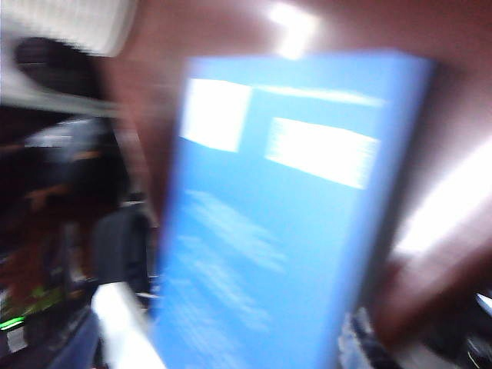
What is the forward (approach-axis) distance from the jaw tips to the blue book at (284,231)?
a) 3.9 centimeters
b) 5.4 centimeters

b

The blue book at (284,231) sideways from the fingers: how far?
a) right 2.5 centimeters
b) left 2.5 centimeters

a

